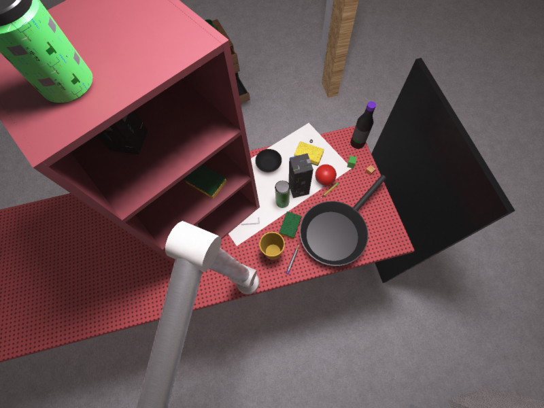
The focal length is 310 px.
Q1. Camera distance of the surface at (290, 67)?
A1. Approximately 2.66 m.

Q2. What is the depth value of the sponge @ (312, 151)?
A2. Approximately 1.25 m.

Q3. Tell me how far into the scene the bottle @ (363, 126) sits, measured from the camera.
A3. Approximately 1.16 m.

